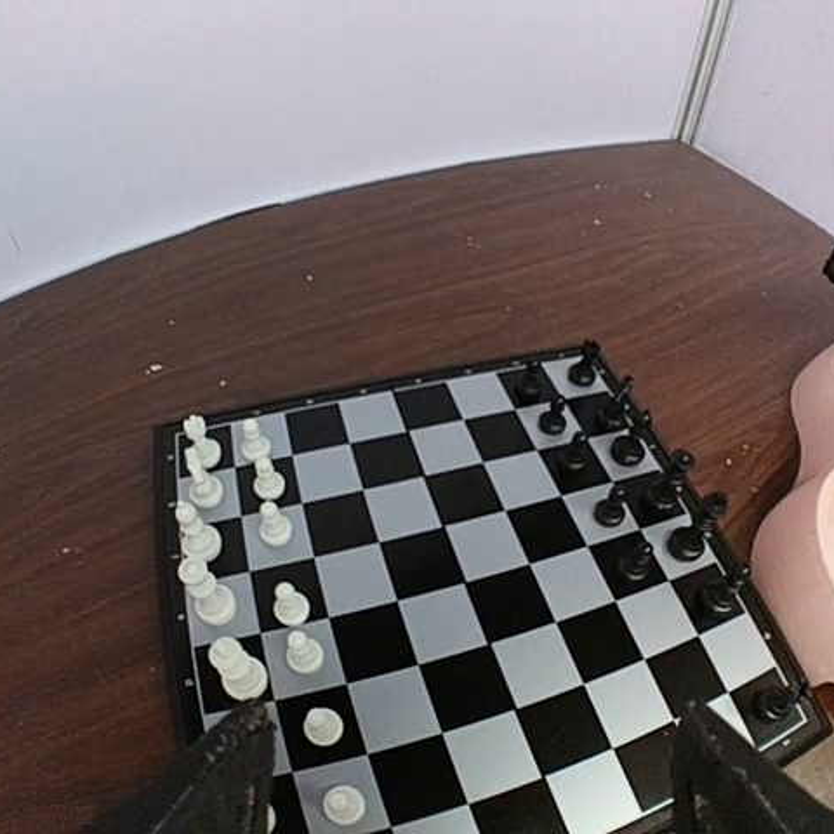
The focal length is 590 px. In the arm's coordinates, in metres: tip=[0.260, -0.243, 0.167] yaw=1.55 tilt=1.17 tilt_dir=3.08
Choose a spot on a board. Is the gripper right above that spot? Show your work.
Board: pixel (509, 681)
Going straight down, the gripper lands at: (442, 811)
Offset right in the image ≈ 0.027 m
Offset up in the image ≈ 0.056 m
Image right, in the arm's axes = (cos(yaw), sin(yaw)) = (cos(1.55), sin(1.55)) = (0.021, 1.000)
Image up, in the arm's axes = (-sin(yaw), cos(yaw)) = (-1.000, 0.021)
Move = offset right × image right + offset up × image up = 0.027 × (0.021, 1.000) + 0.056 × (-1.000, 0.021) = (-0.055, 0.028) m
Goal = tip + move = (0.260, -0.243) + (-0.055, 0.028) = (0.205, -0.215) m
Length of the move = √((-0.055)² + 0.028²) = 0.062 m
Lined up (within 0.02 m)? 0.062 ≥ 0.02, so no
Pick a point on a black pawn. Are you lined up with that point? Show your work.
Black pawn: pixel (610, 513)
Going straight down, the gripper lands at: (442, 811)
Offset right in the image ≈ 0.079 m
Offset up in the image ≈ 0.140 m
Image right, in the arm's axes = (cos(yaw), sin(yaw)) = (cos(1.55), sin(1.55)) = (0.021, 1.000)
Image up, in the arm's axes = (-sin(yaw), cos(yaw)) = (-1.000, 0.021)
Move = offset right × image right + offset up × image up = 0.079 × (0.021, 1.000) + 0.140 × (-1.000, 0.021) = (-0.138, 0.082) m
Goal = tip + move = (0.260, -0.243) + (-0.138, 0.082) = (0.122, -0.161) m
Length of the move = √((-0.138)² + 0.082²) = 0.161 m
Lined up (within 0.02 m)? 0.161 ≥ 0.02, so no
